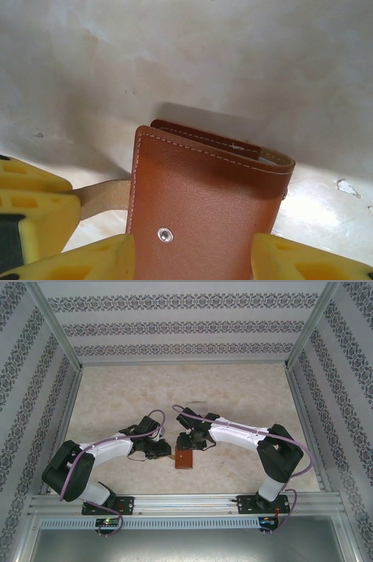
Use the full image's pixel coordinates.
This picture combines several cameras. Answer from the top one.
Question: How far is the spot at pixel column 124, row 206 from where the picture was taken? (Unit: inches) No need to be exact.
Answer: 6

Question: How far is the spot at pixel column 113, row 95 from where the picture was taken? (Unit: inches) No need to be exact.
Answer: 6

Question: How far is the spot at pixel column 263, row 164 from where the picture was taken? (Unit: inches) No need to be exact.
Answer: 4

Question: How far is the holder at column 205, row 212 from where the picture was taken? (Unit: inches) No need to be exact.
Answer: 5

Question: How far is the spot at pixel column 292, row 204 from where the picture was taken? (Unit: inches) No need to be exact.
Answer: 5

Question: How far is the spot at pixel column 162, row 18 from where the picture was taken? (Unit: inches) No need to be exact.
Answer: 5

